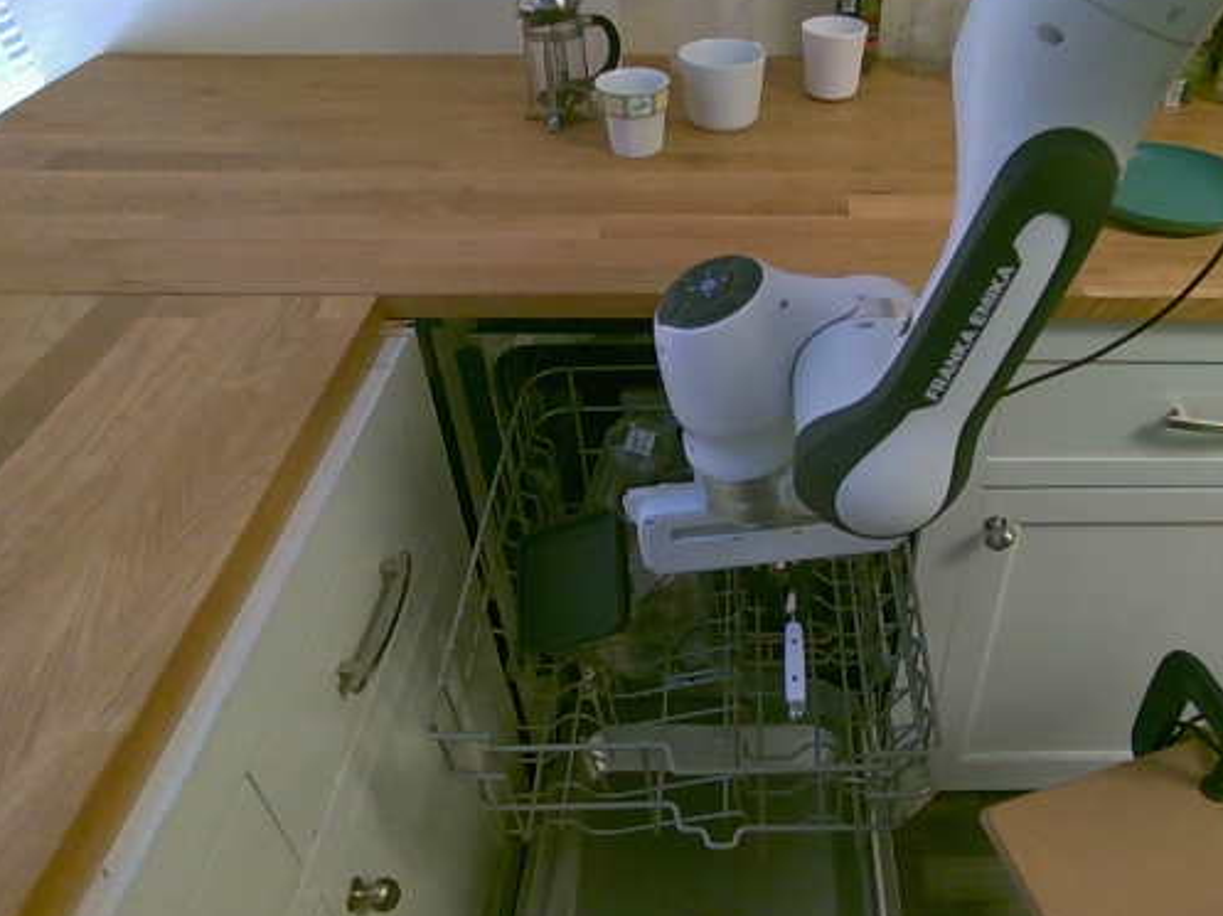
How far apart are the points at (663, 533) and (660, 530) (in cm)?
0.3
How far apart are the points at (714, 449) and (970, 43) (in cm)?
28.8
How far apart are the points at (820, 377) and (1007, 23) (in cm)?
21.4
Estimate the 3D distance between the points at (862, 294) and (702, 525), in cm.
22.0
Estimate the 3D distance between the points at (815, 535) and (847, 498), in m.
0.184
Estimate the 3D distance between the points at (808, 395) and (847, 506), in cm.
7.2
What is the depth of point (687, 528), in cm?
72.3
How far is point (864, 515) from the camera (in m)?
0.546
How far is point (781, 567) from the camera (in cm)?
75.6
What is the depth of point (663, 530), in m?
0.722
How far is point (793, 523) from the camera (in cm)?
71.5
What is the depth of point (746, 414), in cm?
60.8
